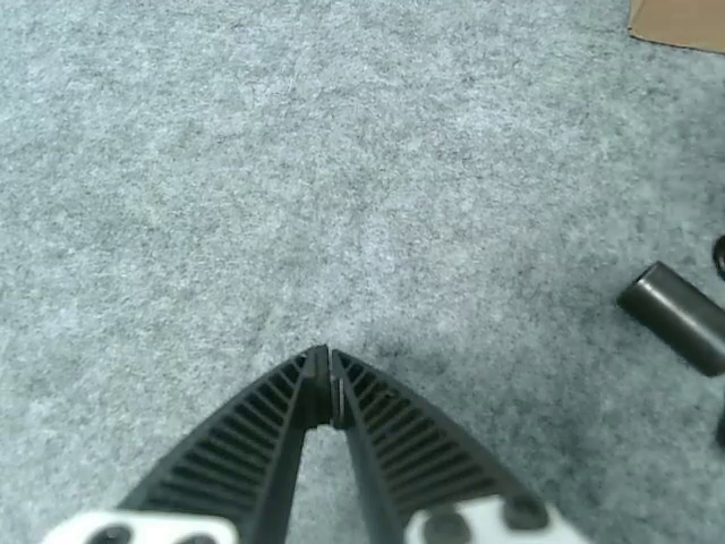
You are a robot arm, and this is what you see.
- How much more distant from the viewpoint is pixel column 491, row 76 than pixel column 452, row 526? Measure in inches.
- 5.3 inches.
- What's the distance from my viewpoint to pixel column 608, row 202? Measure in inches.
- 7.2 inches.
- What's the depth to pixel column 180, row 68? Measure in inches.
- 8.5 inches.
